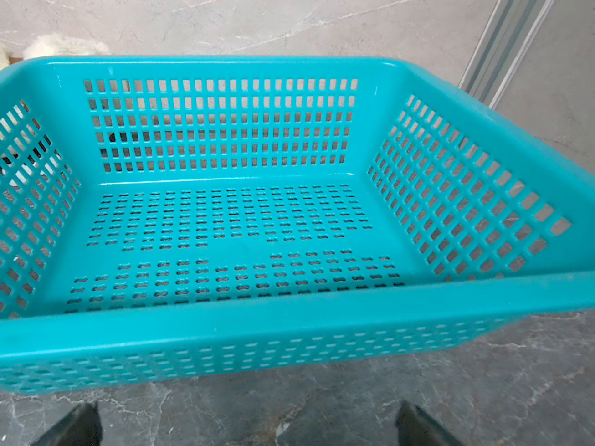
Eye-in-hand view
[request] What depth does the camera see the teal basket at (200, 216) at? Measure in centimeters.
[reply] 27.3
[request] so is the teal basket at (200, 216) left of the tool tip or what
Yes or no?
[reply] Yes
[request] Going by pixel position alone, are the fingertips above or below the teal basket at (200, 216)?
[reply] Below
